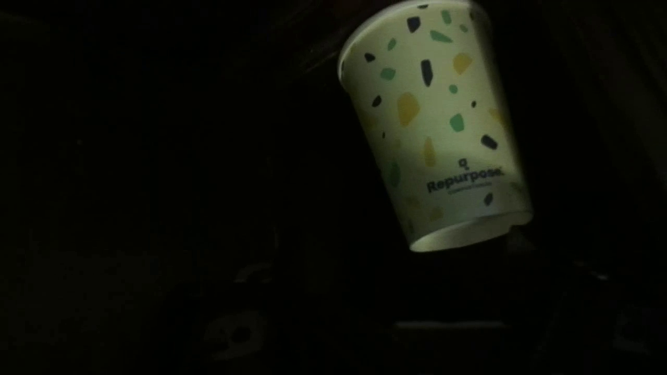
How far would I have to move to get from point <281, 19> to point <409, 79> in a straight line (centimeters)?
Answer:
roughly 7.5cm
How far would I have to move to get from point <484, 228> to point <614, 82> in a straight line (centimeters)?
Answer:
roughly 9.0cm
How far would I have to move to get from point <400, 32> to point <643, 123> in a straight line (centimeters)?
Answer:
roughly 11.2cm
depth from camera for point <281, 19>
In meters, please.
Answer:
roughly 0.201m
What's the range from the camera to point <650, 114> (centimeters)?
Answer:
roughly 13.0cm
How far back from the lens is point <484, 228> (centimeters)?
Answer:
roughly 20.2cm
